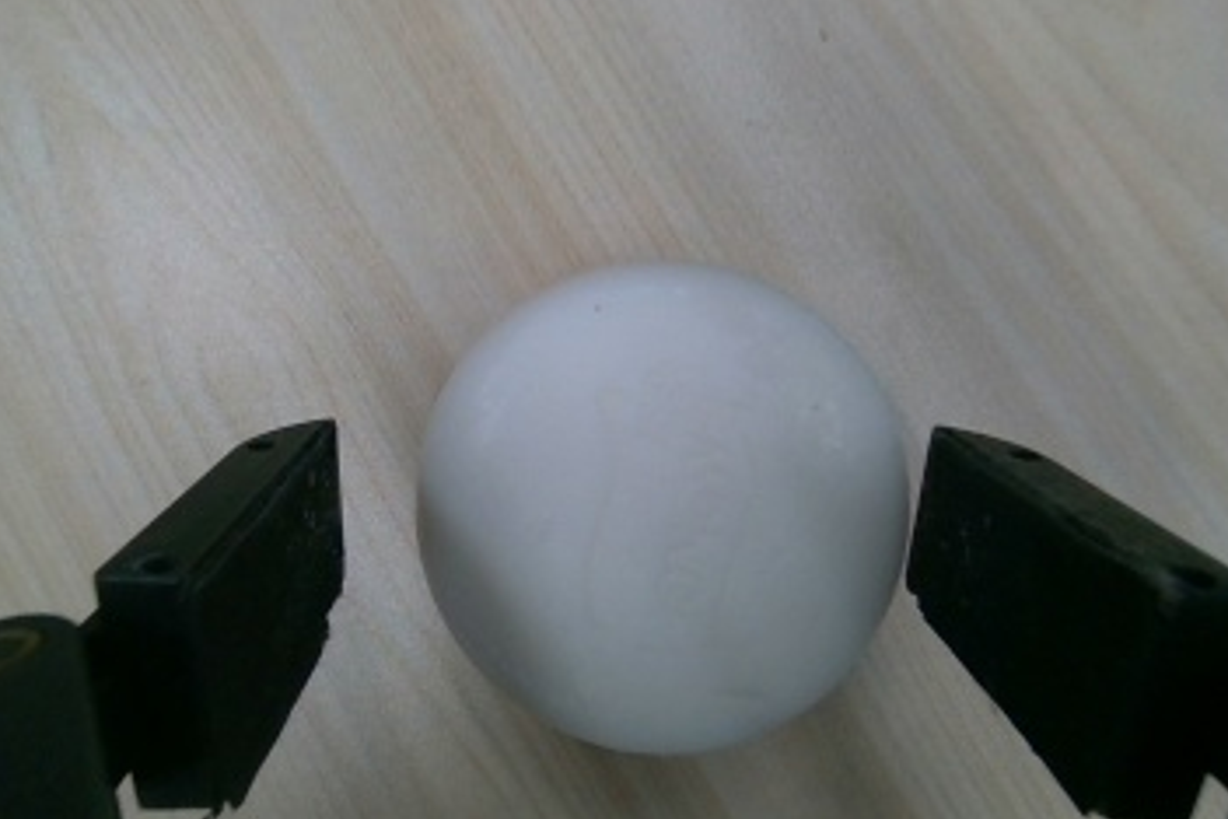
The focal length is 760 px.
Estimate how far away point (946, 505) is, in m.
0.09
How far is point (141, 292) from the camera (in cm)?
13.3
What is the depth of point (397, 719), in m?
0.13
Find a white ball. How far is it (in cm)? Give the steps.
Pixel: (662, 477)
Edge pixels: (421, 509), (907, 509)
Apparent size = 907 − 421 = 486 px
Real size ≈ 6.2 cm
Distance from the camera = focal length × real size ÷ apparent size = 760 × 6.2 ÷ 486 = 9.7 cm
